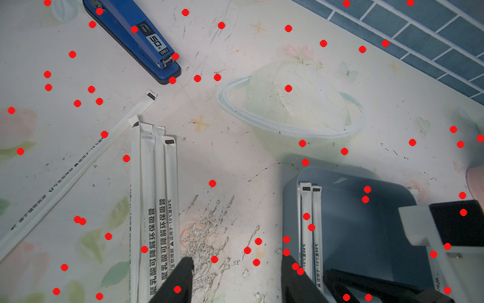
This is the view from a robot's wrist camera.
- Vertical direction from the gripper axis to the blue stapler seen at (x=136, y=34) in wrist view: Up
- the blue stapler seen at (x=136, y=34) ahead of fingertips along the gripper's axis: 0.17 m
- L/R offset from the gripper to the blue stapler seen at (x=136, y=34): 0.11 m to the left
